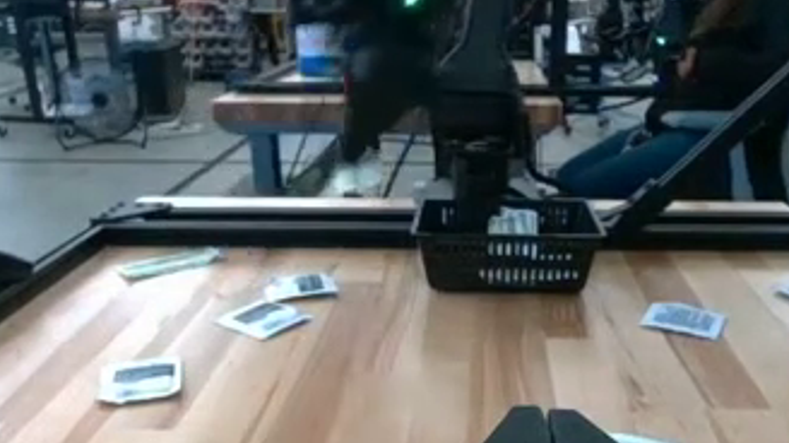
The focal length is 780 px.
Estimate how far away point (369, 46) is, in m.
0.539
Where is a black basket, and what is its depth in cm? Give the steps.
Pixel: (475, 263)
Opposite edges: (419, 246), (600, 246)
Apparent size = 600 − 419 = 181 px
True size ≈ 14.6 cm
Depth = focal length × true size / apparent size = 780 × 14.6 / 181 = 62.9 cm
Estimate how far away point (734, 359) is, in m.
0.540
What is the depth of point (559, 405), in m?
0.479
